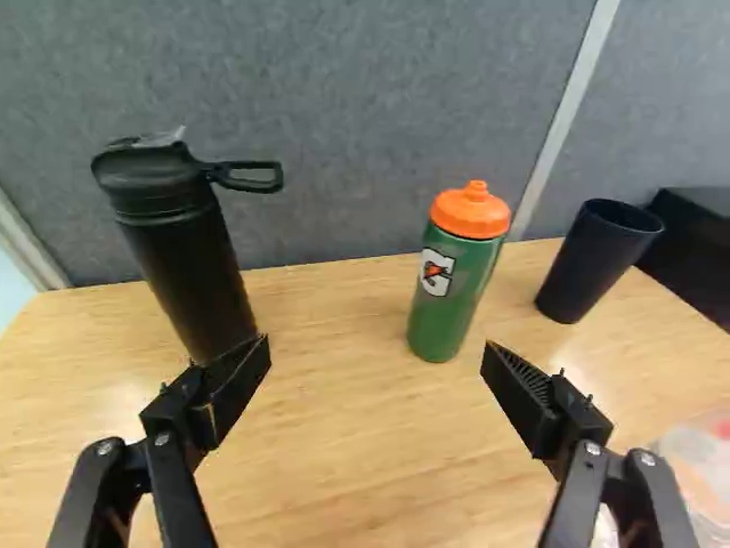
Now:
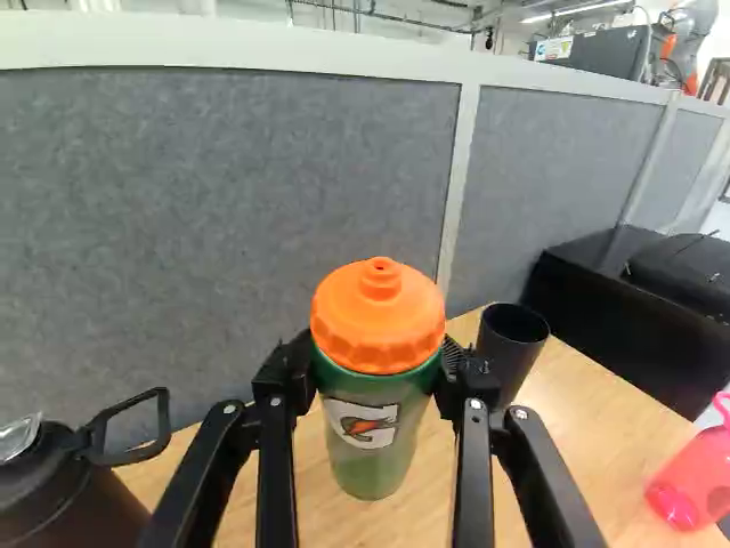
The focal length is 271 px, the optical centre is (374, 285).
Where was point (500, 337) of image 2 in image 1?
[603, 222]
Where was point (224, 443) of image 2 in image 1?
on the gripper
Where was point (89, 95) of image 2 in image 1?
out of view
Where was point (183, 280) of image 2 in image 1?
[286, 113]
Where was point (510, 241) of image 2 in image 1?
[626, 164]
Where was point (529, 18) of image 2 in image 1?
out of view
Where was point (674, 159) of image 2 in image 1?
out of view
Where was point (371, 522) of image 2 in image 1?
[416, 364]
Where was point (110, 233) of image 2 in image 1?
[234, 42]
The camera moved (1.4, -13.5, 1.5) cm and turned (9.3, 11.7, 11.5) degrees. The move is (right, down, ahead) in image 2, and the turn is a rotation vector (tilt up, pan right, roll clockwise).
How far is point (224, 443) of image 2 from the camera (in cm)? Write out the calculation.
In image 1: it moves with the camera, so can't triangulate
Depth ≈ 10.6 cm
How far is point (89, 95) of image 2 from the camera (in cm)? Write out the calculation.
In image 1: out of view, so can't triangulate
Depth ≈ 24.2 cm
